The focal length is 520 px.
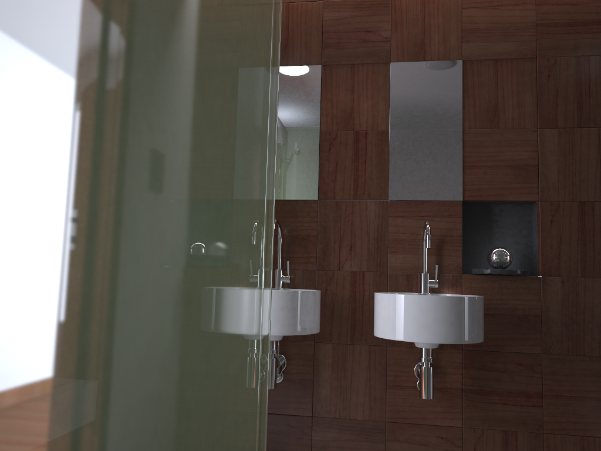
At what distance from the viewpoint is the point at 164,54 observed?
43 centimetres

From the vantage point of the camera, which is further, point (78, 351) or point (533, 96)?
point (533, 96)

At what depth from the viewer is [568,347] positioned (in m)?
2.14

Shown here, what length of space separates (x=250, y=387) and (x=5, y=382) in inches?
19.7

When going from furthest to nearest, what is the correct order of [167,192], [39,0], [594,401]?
1. [594,401]
2. [167,192]
3. [39,0]

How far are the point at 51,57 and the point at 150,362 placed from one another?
0.77ft

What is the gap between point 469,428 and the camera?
2.16 m

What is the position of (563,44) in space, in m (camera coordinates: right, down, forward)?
(1.14, -0.79, 2.27)

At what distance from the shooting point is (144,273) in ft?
1.30

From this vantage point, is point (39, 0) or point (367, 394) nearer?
point (39, 0)

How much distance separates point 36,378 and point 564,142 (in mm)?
2366

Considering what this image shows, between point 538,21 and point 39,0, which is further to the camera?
point 538,21

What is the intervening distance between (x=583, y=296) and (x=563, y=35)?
1.13m

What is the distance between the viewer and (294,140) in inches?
94.8

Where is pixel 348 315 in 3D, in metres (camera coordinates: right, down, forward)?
(0.21, 0.40, 2.29)

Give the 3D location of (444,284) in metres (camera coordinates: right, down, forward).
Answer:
(0.62, 0.25, 2.24)

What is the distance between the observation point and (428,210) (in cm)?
228

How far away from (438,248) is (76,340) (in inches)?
81.9

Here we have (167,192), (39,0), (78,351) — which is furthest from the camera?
(167,192)

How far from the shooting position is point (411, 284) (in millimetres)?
2259

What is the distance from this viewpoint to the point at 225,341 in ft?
1.98

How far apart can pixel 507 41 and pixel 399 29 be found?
1.57ft

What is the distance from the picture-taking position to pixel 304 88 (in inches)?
95.6
